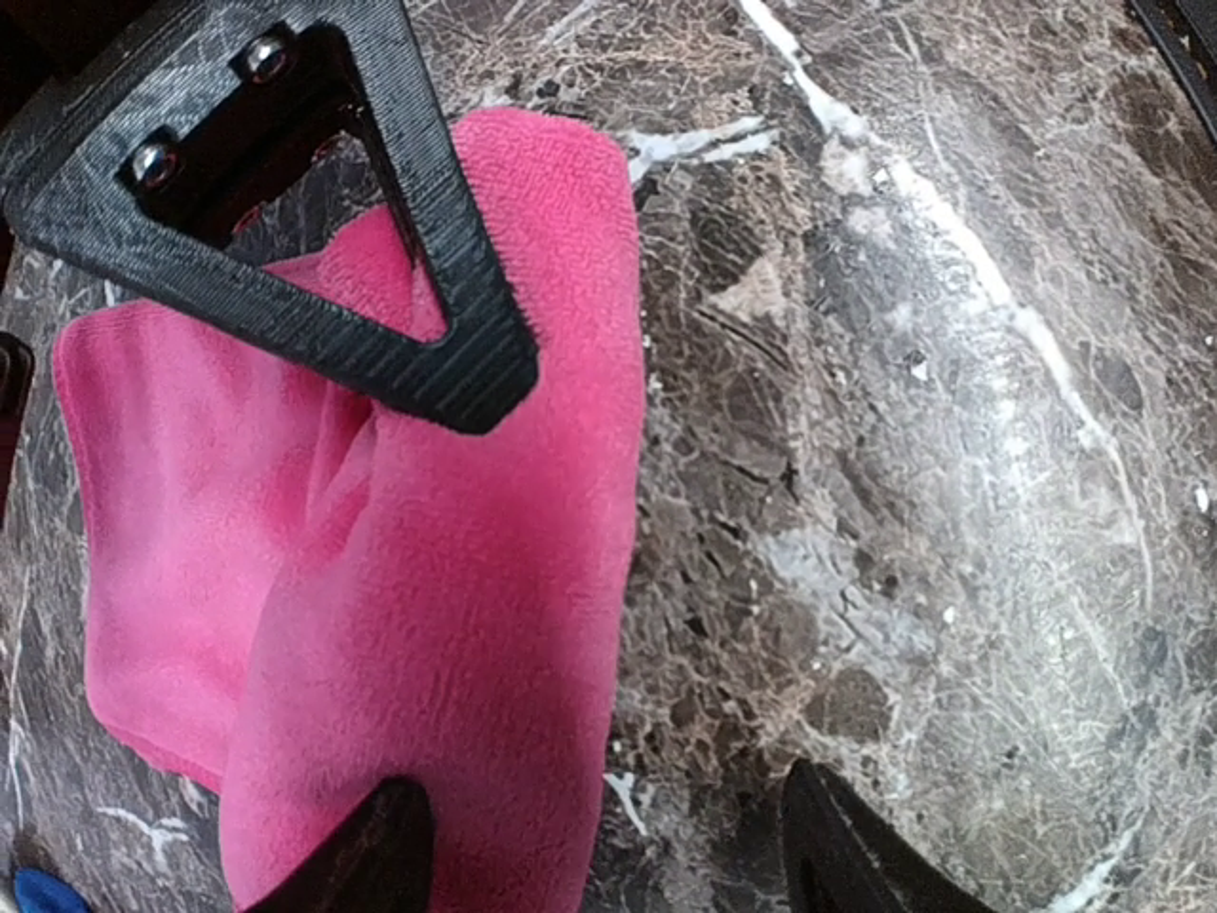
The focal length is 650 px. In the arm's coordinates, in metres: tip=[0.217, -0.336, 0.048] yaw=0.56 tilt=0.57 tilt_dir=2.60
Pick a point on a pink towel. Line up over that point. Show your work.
Pink towel: pixel (348, 594)
Spot straight below the gripper: (655, 733)
Gap right in the image: about -0.035 m
Gap up in the image: about 0.034 m
Image right, in the arm's axes = (cos(yaw), sin(yaw)) = (cos(0.56), sin(0.56)) = (0.847, 0.531)
Image up, in the arm's axes = (-sin(yaw), cos(yaw)) = (-0.531, 0.847)
Move = gap right * image right + gap up * image up = -0.035 * (0.847, 0.531) + 0.034 * (-0.531, 0.847) = (-0.048, 0.010) m
Target = tip + move = (0.217, -0.336) + (-0.048, 0.010) = (0.169, -0.326) m
Length of the move = sqrt((-0.048)^2 + 0.010^2) = 0.049 m
Lined up before moving (within 0.02 m)? 0.049 >= 0.02, so no
